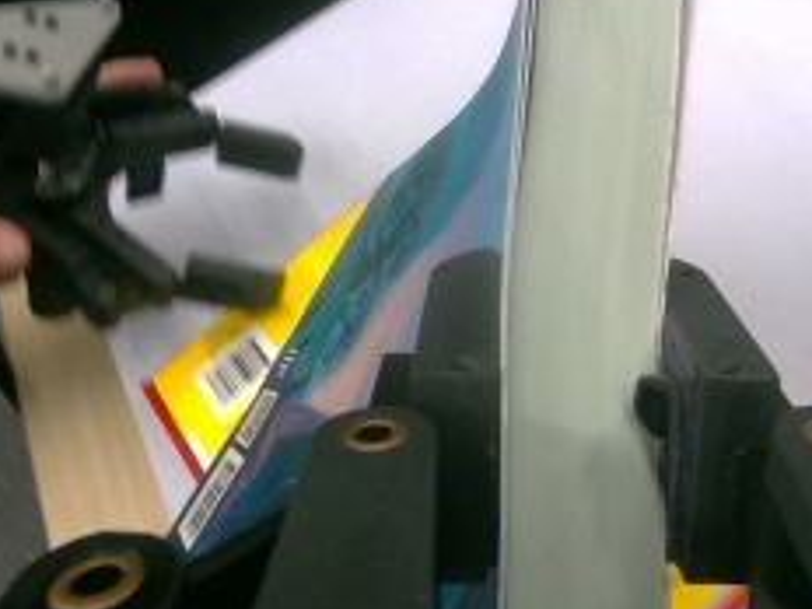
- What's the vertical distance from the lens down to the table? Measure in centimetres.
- It's 27.4 cm up.
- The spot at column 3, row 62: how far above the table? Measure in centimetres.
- It's 15.2 cm up.
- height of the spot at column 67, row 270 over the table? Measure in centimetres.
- It's 8.9 cm up.
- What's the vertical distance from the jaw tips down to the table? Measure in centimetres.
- The tips are 17.9 cm up.
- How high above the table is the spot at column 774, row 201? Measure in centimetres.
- Its height is 0.0 cm.
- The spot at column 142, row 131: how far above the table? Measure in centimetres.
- Its height is 8.7 cm.
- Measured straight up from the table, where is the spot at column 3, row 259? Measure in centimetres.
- It's 10.1 cm up.
